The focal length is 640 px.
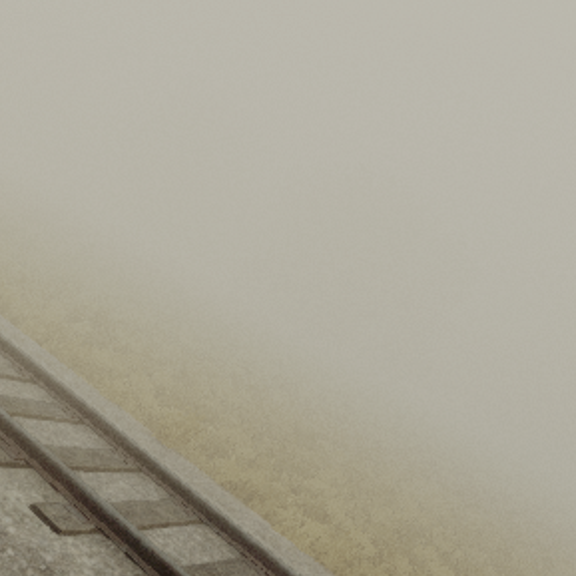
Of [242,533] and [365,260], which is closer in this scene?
[242,533]

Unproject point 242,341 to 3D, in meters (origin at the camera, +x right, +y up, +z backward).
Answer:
(-1.91, -2.59, -29.22)

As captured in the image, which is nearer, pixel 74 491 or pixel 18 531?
pixel 18 531

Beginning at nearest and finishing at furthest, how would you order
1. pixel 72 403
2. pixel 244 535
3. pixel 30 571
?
pixel 30 571 < pixel 244 535 < pixel 72 403

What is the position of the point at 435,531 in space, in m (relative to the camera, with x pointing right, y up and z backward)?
(3.31, -5.47, -13.40)

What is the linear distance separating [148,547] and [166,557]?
179 mm

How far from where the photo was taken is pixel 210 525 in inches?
274

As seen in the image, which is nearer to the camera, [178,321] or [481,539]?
[481,539]

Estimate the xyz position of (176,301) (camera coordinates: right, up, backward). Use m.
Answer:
(-4.90, -0.85, -30.23)

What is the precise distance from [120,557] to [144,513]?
953mm

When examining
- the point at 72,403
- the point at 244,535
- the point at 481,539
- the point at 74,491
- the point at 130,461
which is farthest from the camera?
the point at 481,539

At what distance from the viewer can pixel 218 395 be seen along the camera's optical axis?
1571 cm

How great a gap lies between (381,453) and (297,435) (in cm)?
621
